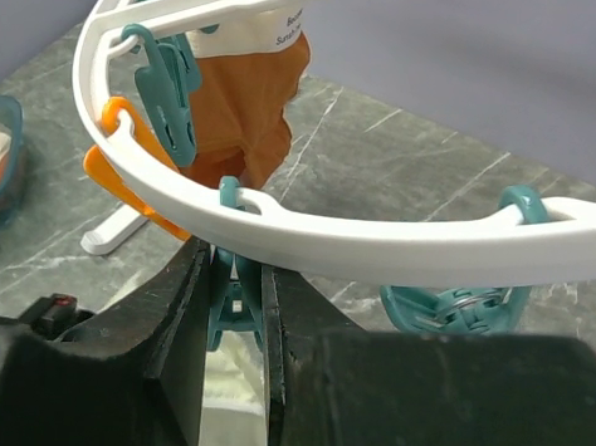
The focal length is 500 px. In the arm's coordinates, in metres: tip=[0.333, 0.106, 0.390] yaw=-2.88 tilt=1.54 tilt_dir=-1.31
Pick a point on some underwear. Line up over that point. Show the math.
Underwear: at (235, 143)
Where the gripper would land: (237, 243)
Offset right in the image ≈ -0.019 m
Offset up in the image ≈ 0.115 m
Image right, in the arm's axes = (cos(yaw), sin(yaw)) = (cos(-2.88), sin(-2.88)) = (-0.966, -0.259)
Image up, in the arm's axes = (-sin(yaw), cos(yaw)) = (0.259, -0.966)
Move = offset right · image right + offset up · image up = -0.019 · (-0.966, -0.259) + 0.115 · (0.259, -0.966) = (0.048, -0.106) m
New position = tip + move = (0.333, 0.106) + (0.048, -0.106) = (0.381, 0.000) m
Distance to move = √(0.048² + (-0.106)²) = 0.116 m
Lined up before the move (within 0.02 m)? 0.116 ≥ 0.02, so no
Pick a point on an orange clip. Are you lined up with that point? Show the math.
Orange clip: at (92, 165)
Where the gripper would land: (237, 243)
Offset right in the image ≈ -0.047 m
Offset up in the image ≈ 0.028 m
Image right, in the arm's axes = (cos(yaw), sin(yaw)) = (cos(-2.88), sin(-2.88)) = (-0.966, -0.259)
Image up, in the arm's axes = (-sin(yaw), cos(yaw)) = (0.259, -0.966)
Move = offset right · image right + offset up · image up = -0.047 · (-0.966, -0.259) + 0.028 · (0.259, -0.966) = (0.053, -0.015) m
New position = tip + move = (0.333, 0.106) + (0.053, -0.015) = (0.386, 0.091) m
Distance to move = √(0.053² + (-0.015)²) = 0.055 m
Lined up (within 0.02 m)? 0.055 ≥ 0.02, so no
